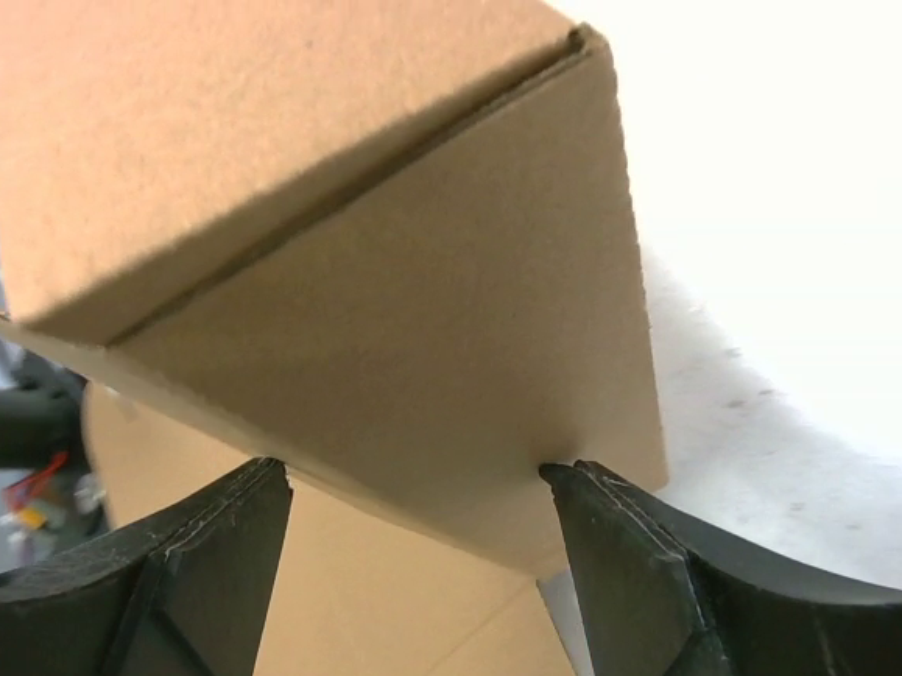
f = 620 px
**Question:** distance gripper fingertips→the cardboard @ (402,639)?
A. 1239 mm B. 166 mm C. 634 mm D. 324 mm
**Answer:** B

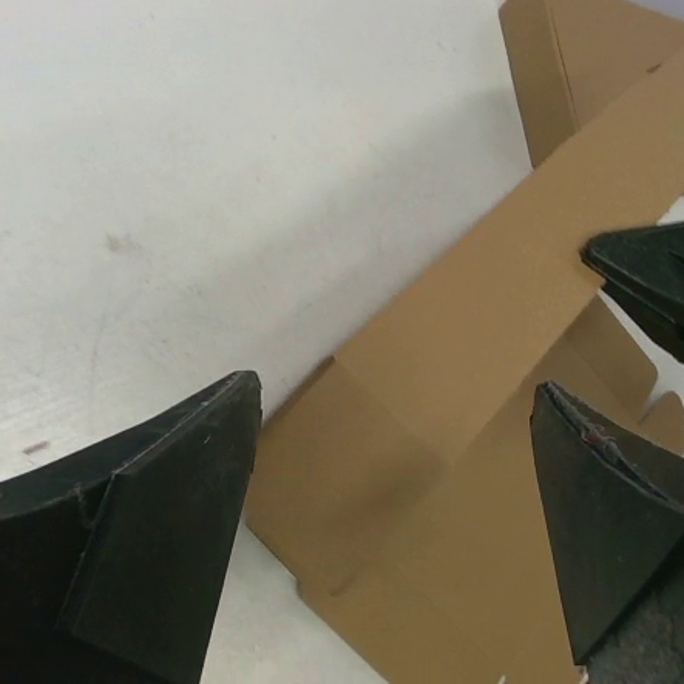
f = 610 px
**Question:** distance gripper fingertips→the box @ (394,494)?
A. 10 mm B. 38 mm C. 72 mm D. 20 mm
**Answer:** C

